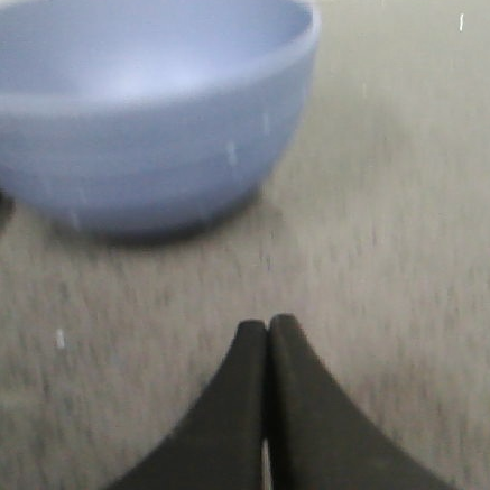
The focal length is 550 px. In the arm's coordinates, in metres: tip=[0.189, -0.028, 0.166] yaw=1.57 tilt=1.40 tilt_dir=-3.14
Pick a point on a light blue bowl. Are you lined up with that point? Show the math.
Light blue bowl: pixel (131, 105)
Spot straight below the gripper: (286, 489)
Offset right in the image ≈ -0.037 m
Offset up in the image ≈ 0.065 m
Image right, in the arm's axes = (cos(yaw), sin(yaw)) = (cos(1.57), sin(1.57)) = (0.001, 1.000)
Image up, in the arm's axes = (-sin(yaw), cos(yaw)) = (-1.000, 0.001)
Move = offset right × image right + offset up × image up = -0.037 × (0.001, 1.000) + 0.065 × (-1.000, 0.001) = (-0.065, -0.037) m
Goal = tip + move = (0.189, -0.028) + (-0.065, -0.037) = (0.124, -0.065) m
Distance to move = √((-0.065)² + (-0.037)²) = 0.075 m
Lined up (within 0.02 m)? 0.075 ≥ 0.02, so no
